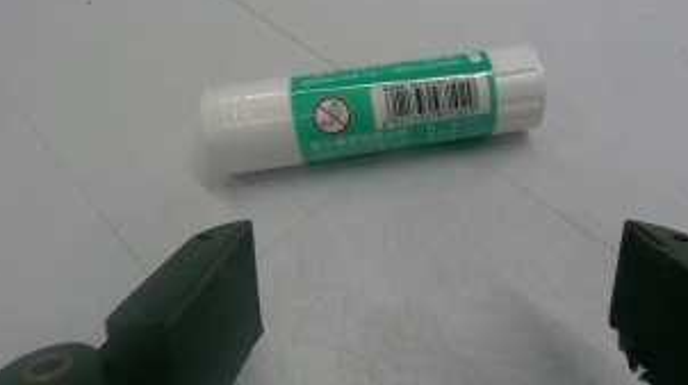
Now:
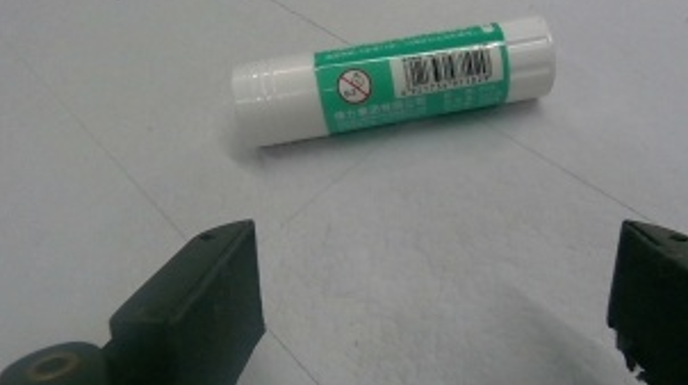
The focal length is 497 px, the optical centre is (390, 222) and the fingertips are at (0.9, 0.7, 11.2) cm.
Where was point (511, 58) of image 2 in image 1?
[499, 88]
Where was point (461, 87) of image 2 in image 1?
[445, 119]
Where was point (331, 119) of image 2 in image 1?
[307, 149]
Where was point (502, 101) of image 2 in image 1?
[488, 133]
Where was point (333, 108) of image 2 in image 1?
[309, 137]
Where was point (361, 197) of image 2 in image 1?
[336, 232]
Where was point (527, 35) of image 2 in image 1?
[516, 67]
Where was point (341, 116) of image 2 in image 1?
[317, 146]
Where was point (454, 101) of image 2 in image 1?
[438, 133]
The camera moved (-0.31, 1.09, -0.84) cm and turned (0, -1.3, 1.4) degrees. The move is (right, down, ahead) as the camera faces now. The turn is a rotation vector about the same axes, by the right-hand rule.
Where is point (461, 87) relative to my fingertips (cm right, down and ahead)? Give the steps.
Match in image 1: (445, 119)
Lens distortion: small
With the camera's turn undone = (445, 119) rotated by (0, 1.3, -1.4) degrees = (454, 117)
Shift in y = 117 - 87 = 30 px
Pixels from centre = 117 - 222 = -105 px
Depth = (focal length * move down - pixels from centre * move ahead) / shift = (497 * 1.09 - (-105) * (-0.84)) / 30 = (541.73 - 88.2) / 30 = 453.53 / 30 = 15.1 cm
Right of the camera = (x - centre x) * depth / focal length = (461 - 390) * 15.1 / 497 = 2.2 cm
Down from the camera = (y - centre y) * depth / focal length = (87 - 222) * 15.1 / 497 = -4.1 cm
Offset = (right, down, depth) - fingertips = (2.2, -4.1, 15.1) - (0.9, 0.7, 11.2) = (1.3, -4.8, 3.9) cm
Would closing now pinch that exact spot? no
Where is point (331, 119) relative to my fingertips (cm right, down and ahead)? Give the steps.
Match in image 1: (307, 149)
Lens distortion: small
With the camera's turn undone = (307, 149) rotated by (0, 1.3, -1.4) degrees = (317, 151)
Shift in y = 151 - 119 = 32 px
Pixels from centre = 151 - 222 = -71 px
Depth = (focal length * move down - pixels from centre * move ahead) / shift = (497 * 1.09 - (-71) * (-0.84)) / 32 = (541.73 - 59.64) / 32 = 482.09 / 32 = 15.1 cm
Right of the camera = (x - centre x) * depth / focal length = (331 - 390) * 15.1 / 497 = -1.8 cm
Down from the camera = (y - centre y) * depth / focal length = (119 - 222) * 15.1 / 497 = -3.1 cm
Offset = (right, down, depth) - fingertips = (-1.8, -3.1, 15.1) - (0.9, 0.7, 11.2) = (-2.7, -3.8, 3.9) cm
Would closing now pinch that exact spot? no
